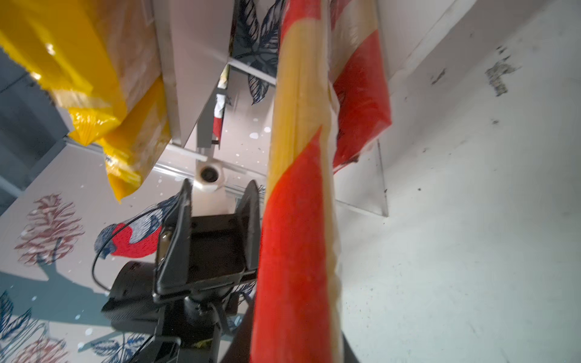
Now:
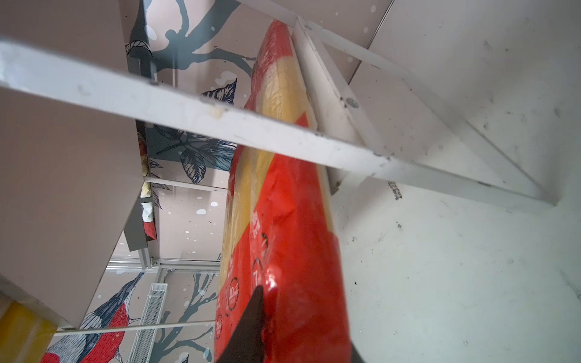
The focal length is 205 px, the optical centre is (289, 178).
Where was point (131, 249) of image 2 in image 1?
[198, 145]
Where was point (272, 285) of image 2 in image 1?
moved
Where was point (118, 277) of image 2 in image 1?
[176, 184]
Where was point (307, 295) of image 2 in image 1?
moved
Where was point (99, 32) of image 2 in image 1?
out of view
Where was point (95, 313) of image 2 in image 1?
[158, 206]
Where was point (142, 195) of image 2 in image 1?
[219, 84]
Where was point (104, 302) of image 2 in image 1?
[165, 200]
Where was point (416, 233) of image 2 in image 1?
[518, 124]
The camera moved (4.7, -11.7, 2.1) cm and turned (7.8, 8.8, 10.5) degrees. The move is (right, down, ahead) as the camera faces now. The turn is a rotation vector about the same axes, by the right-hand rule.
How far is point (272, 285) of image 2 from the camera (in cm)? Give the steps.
Same point in image 1: it moved, so can't triangulate
Estimated depth ≈ 6.9 cm
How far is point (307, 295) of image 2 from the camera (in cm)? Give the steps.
Same point in image 1: it moved, so can't triangulate
Estimated depth ≈ 6.2 cm
